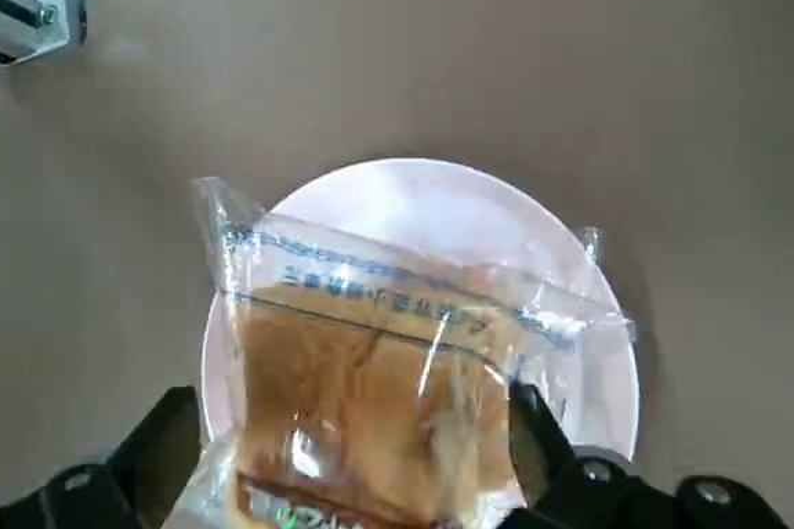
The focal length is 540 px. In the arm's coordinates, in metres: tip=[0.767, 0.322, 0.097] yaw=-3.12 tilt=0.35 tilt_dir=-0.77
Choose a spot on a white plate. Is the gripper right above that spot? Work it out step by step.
White plate: pixel (430, 206)
Spot straight below the gripper: (369, 380)
Gap right in the image ~ 0.009 m
Gap up in the image ~ 0.061 m
Image right, in the arm's axes = (cos(yaw), sin(yaw)) = (cos(-3.12), sin(-3.12)) = (-1.000, -0.022)
Image up, in the arm's axes = (-sin(yaw), cos(yaw)) = (0.022, -1.000)
Move = gap right * image right + gap up * image up = 0.009 * (-1.000, -0.022) + 0.061 * (0.022, -1.000) = (-0.008, -0.061) m
Goal = tip + move = (0.767, 0.322) + (-0.008, -0.061) = (0.759, 0.261) m
Length of the move = sqrt((-0.008)**2 + (-0.061)**2) = 0.062 m
Lined up (within 0.02 m)? 0.062 >= 0.02, so no
